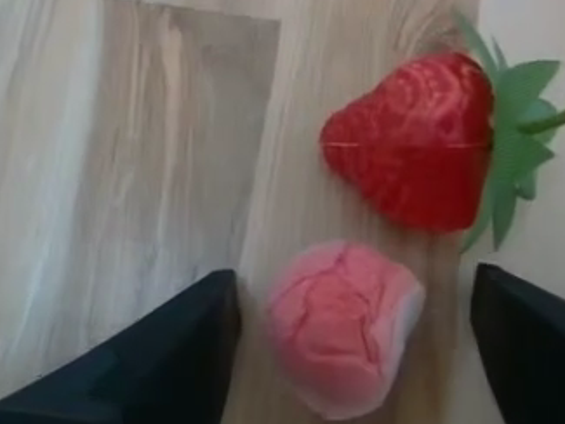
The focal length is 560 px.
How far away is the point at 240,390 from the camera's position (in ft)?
0.35

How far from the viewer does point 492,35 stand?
125mm

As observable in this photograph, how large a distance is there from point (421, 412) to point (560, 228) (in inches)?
1.86

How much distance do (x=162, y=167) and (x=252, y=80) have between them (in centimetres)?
2.7

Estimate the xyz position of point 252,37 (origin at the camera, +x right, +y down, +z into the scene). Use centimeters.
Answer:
(-0.7, -3.9, 12.4)

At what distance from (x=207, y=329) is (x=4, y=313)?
0.05 metres

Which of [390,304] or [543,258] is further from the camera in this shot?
[543,258]

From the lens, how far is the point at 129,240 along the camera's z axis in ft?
0.38

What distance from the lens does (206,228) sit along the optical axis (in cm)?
11.5

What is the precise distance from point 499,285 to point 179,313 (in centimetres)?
5.3

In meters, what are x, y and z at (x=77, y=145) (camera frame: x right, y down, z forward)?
(-0.043, -0.014, 0.119)

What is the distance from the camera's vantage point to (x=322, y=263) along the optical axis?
93 mm

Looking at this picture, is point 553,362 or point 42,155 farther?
point 42,155

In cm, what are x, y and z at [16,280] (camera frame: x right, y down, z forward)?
(-5.2, 1.4, 11.2)

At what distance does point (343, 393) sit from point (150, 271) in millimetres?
46

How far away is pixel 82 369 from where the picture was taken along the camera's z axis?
2.68 inches

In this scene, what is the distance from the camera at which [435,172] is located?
3.73 inches

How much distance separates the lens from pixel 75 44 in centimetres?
12.4

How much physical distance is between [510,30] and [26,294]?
118 millimetres

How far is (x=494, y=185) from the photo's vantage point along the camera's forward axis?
0.10m
